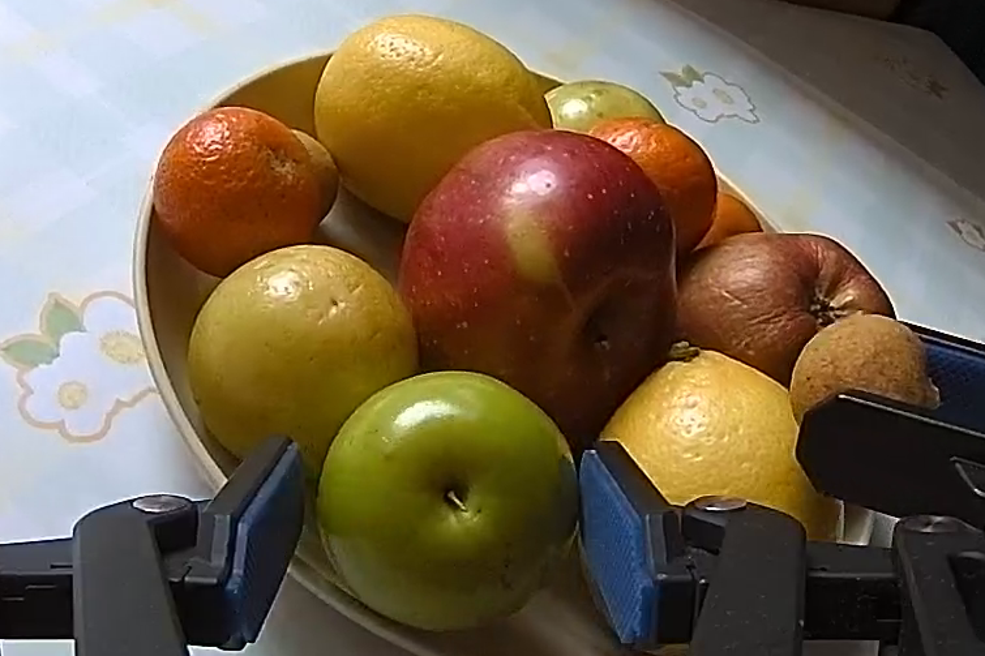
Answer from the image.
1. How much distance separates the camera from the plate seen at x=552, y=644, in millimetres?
183
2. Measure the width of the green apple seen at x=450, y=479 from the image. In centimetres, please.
3.8
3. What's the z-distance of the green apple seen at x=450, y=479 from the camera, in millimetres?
139
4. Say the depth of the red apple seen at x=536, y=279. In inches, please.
7.3
